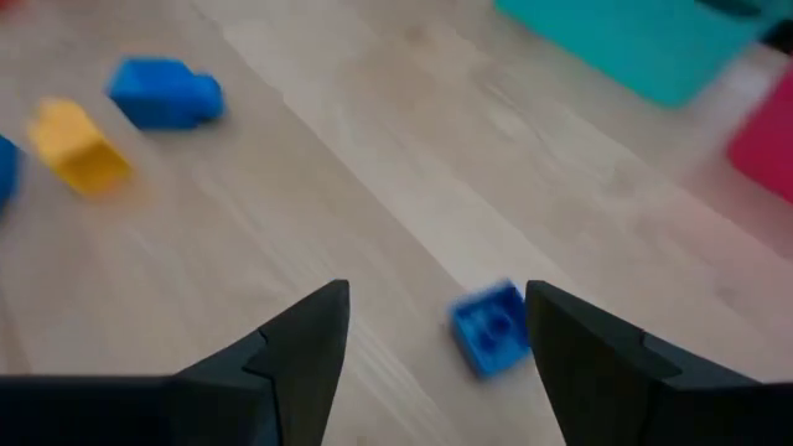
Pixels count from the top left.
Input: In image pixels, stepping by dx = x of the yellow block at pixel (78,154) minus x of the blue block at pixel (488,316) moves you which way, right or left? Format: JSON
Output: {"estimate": "left"}
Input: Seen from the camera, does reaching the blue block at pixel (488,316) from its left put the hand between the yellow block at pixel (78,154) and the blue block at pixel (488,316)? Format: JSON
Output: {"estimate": "yes"}
